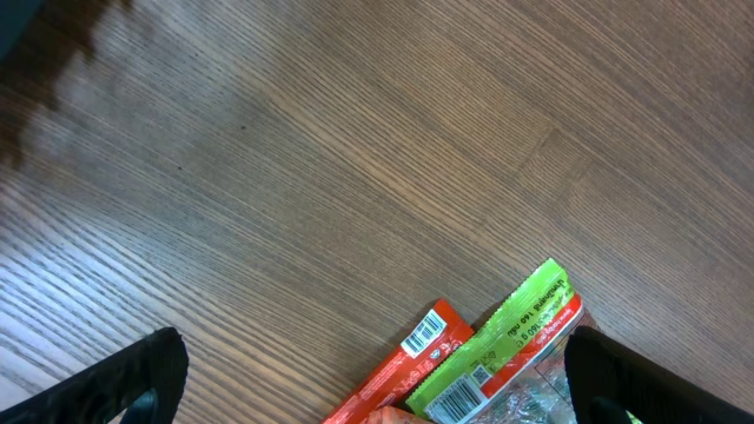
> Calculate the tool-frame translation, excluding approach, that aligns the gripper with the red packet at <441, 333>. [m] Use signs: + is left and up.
(-0.043, -0.117)
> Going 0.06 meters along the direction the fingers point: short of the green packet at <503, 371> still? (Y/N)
Y
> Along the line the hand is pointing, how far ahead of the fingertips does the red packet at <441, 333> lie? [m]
0.127
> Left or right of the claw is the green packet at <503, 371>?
right
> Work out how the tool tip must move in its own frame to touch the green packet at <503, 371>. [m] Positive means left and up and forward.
(-0.087, -0.143, 0.119)
